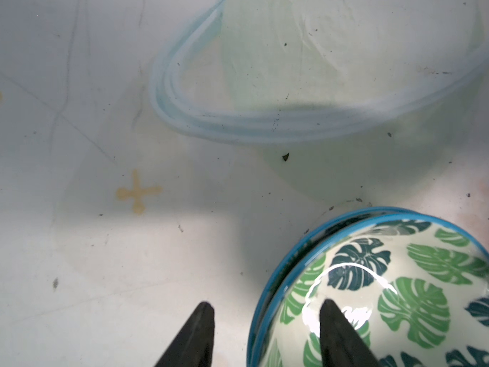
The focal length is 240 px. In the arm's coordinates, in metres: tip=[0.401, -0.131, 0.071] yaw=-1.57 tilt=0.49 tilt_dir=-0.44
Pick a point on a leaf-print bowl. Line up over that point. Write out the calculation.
Leaf-print bowl: at (412, 280)
Where the gripper would land: (247, 247)
Error right in the picture ≈ 0.093 m
Error up in the picture ≈ -0.015 m
Picture right, in the arm's axes = (cos(yaw), sin(yaw)) = (cos(-1.57), sin(-1.57)) = (0.001, -1.000)
Picture up, in the arm's axes = (-sin(yaw), cos(yaw)) = (1.000, 0.001)
Move = error right × picture right + error up × picture up = 0.093 × (0.001, -1.000) + (-0.015) × (1.000, 0.001) = (-0.015, -0.093) m
Goal = tip + move = (0.401, -0.131) + (-0.015, -0.093) = (0.386, -0.224) m
Length of the move = √((-0.015)² + (-0.093)²) = 0.094 m
Lined up already (within 0.02 m)? 0.094 ≥ 0.02, so no
